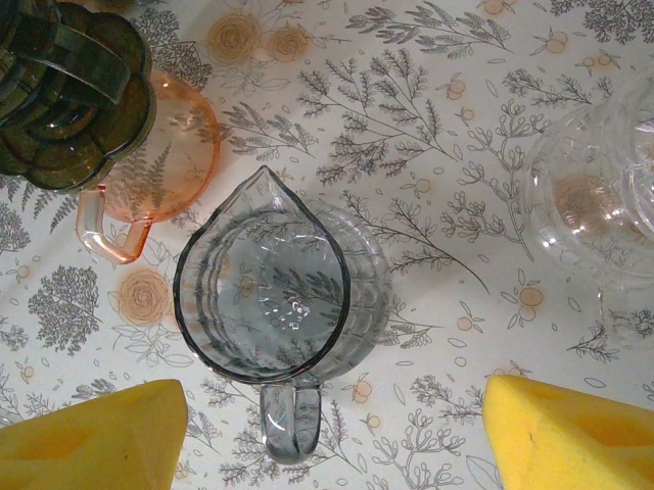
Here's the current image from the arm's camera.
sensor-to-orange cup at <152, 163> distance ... 0.285 metres
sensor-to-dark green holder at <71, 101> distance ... 0.177 metres
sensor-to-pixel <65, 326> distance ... 0.280 metres
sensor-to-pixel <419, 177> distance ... 0.256 metres
